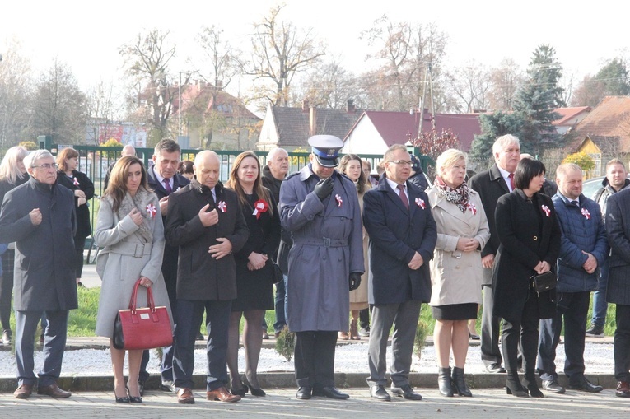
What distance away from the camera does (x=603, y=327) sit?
10633 millimetres

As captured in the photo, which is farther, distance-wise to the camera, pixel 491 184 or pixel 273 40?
pixel 273 40

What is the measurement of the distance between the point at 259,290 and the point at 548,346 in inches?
112

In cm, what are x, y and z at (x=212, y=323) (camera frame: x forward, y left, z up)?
(706, 85, -94)

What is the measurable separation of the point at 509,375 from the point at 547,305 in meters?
0.71

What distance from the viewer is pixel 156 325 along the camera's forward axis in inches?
264

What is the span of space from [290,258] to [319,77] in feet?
179

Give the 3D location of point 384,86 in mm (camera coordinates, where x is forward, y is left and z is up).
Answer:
(63531, -5136, 9110)

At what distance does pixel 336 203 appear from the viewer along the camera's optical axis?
23.7 ft

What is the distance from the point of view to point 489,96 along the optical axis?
222 feet

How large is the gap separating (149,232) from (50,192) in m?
0.91

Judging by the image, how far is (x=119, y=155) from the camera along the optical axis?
1355 cm

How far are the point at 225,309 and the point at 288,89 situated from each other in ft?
169

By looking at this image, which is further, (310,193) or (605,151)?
(605,151)

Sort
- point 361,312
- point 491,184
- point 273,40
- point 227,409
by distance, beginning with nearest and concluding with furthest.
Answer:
1. point 227,409
2. point 491,184
3. point 361,312
4. point 273,40

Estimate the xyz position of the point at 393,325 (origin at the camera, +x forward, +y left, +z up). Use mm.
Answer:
(7805, -714, -1059)

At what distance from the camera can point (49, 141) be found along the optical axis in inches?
533

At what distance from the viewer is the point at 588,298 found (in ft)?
26.6

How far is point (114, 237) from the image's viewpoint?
6758mm

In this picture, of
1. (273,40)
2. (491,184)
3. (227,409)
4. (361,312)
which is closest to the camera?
(227,409)

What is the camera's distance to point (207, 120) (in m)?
57.6

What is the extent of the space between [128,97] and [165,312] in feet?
169
